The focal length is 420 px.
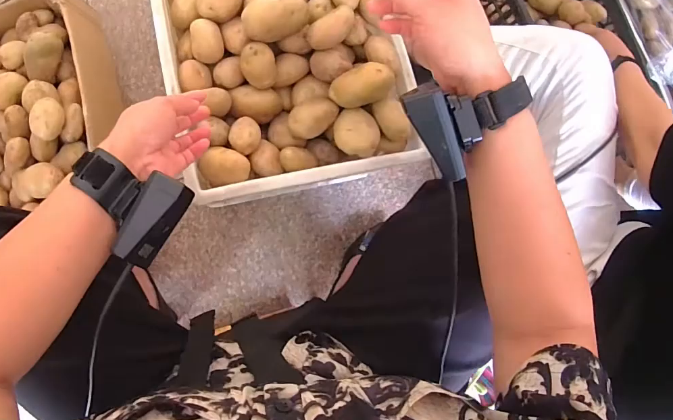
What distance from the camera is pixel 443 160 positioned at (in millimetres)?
294

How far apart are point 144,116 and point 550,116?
1.469 ft

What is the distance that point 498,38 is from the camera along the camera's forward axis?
1.664 ft

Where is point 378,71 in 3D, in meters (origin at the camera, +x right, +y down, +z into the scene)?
(0.054, -0.163, 0.476)

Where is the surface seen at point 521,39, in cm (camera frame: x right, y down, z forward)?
(25.6, -22.2, 48.4)

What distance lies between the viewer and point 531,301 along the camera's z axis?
29.0 centimetres

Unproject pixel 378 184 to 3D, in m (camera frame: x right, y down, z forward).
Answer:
(0.082, -0.049, 0.815)

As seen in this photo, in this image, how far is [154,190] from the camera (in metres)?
0.271

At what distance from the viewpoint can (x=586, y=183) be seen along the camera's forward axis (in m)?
0.444

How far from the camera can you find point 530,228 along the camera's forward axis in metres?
0.287

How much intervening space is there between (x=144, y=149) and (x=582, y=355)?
0.368 metres

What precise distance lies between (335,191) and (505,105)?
0.536m

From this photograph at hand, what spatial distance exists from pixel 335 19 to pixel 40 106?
41.0 cm

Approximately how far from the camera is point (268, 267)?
75.7 centimetres

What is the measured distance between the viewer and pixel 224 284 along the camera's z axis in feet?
2.396

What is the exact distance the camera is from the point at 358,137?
0.512 metres
